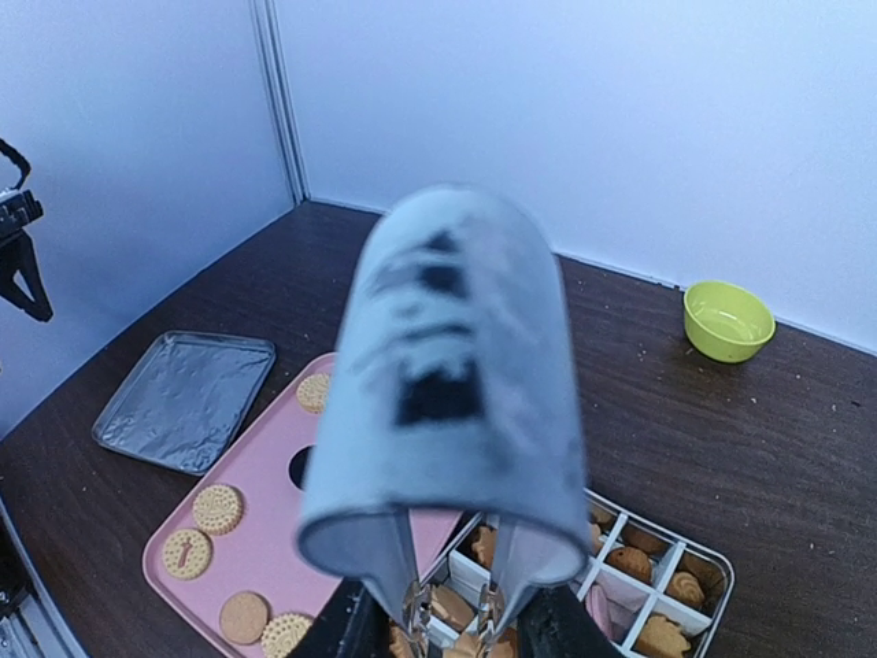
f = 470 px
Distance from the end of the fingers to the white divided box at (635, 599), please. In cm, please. 24.5
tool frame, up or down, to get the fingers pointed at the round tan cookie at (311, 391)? down
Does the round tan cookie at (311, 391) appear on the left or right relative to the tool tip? left
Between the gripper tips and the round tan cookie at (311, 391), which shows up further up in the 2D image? the round tan cookie at (311, 391)
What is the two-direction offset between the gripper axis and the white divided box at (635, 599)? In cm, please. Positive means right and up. [12.5, -18.5]
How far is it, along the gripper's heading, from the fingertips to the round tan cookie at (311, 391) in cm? 32.3
